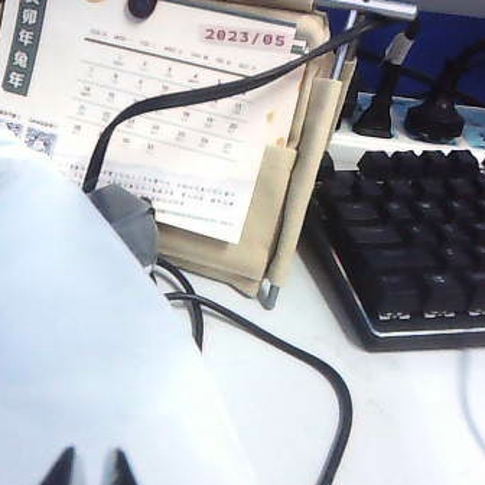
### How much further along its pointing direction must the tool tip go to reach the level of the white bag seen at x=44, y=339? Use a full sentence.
Counting only the direction the gripper points, the white bag seen at x=44, y=339 is ahead of the jaw tips by 0.113 m.

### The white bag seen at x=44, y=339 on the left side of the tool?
yes

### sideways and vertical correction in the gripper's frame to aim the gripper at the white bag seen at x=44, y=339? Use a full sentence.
Aligning the claw with the white bag seen at x=44, y=339 in the gripper's own frame takes 0.032 m to the left and 0.077 m down.

